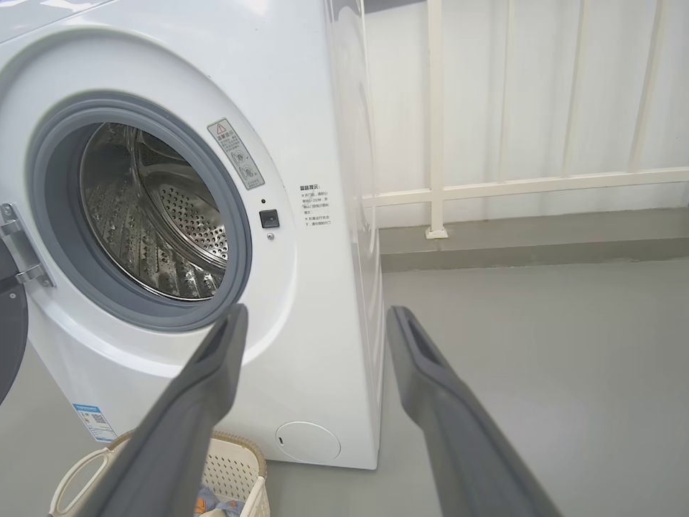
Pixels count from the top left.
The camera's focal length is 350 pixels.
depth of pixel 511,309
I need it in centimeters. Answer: 97.6cm
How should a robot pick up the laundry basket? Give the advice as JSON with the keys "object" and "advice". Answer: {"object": "laundry basket", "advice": "Grip it firmly by a handle or the rim, lift it slowly and keep it level so nothing falls out."}
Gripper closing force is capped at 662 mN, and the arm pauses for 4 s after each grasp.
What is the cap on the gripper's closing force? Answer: The gripper's closing force is capped at 662 mN.
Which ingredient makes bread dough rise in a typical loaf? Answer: Yeast
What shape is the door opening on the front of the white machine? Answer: The door opening is round.
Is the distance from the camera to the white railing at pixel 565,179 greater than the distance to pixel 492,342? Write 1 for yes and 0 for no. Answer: 1
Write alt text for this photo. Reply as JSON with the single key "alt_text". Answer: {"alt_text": "A gripper's two grey fingers in front of an open white front-loading washing machine, with a laundry basket on the grey floor below."}
